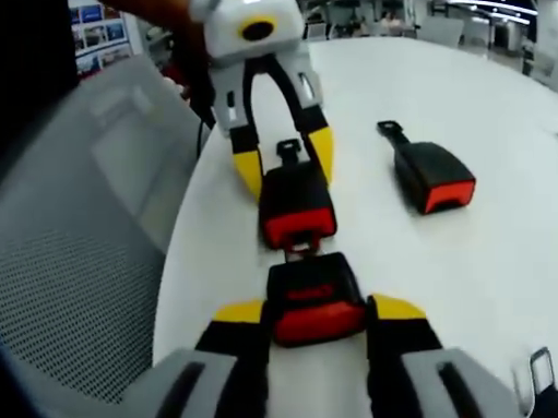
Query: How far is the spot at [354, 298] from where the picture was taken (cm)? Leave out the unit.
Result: 10.1
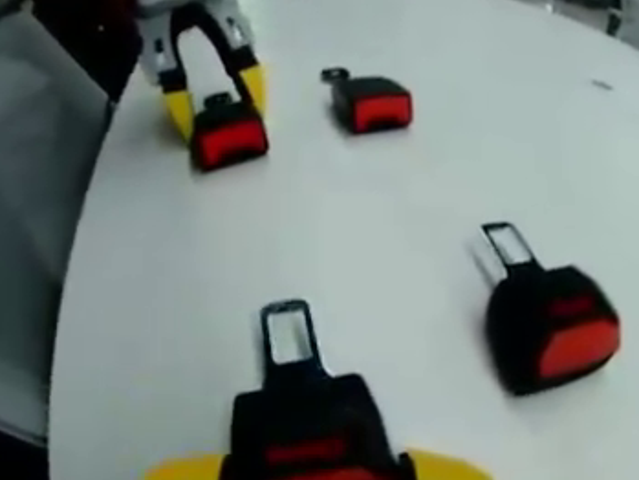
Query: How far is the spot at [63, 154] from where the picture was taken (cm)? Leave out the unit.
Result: 29.7
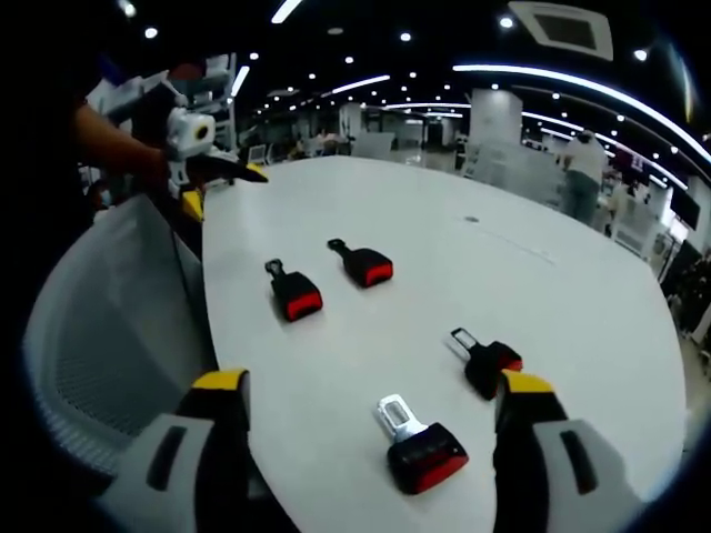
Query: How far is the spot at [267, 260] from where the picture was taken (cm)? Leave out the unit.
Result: 38.4
